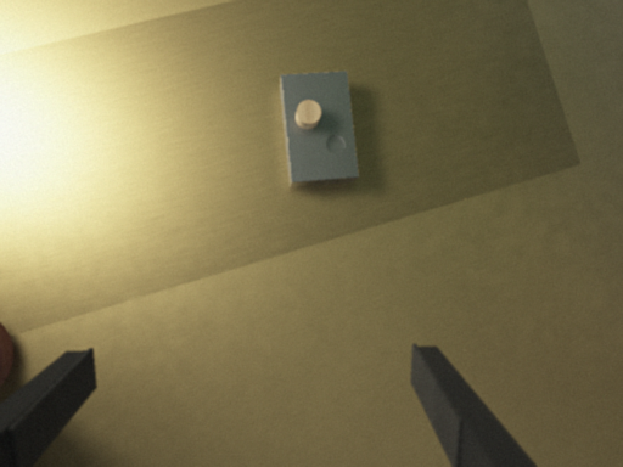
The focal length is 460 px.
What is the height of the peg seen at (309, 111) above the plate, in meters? Roughly 0.02 m
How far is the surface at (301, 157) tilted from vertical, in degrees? Roughly 90°
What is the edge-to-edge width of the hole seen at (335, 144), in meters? Roughly 0.02 m
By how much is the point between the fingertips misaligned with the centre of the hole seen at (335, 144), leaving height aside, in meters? Roughly 0.16 m
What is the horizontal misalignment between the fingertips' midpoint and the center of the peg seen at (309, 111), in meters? Roughly 0.17 m
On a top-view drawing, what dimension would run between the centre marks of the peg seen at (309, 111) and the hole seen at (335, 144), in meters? Roughly 0.04 m
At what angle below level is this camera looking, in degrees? Roughly 83°
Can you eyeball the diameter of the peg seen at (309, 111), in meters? Roughly 0.02 m
